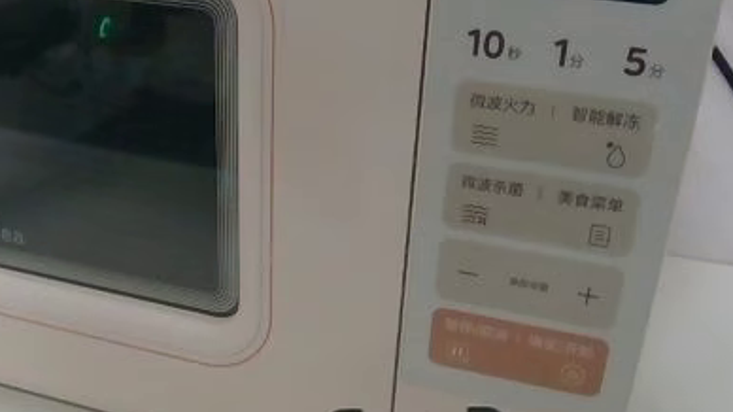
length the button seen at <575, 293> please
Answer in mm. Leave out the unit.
59

